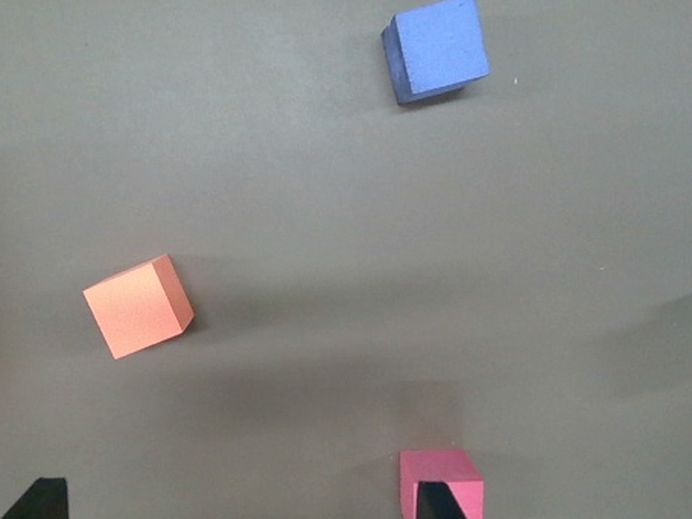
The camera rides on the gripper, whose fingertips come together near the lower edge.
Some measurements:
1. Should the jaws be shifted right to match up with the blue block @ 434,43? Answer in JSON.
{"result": true}
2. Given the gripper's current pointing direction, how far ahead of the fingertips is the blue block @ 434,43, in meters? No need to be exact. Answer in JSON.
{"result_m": 0.28}
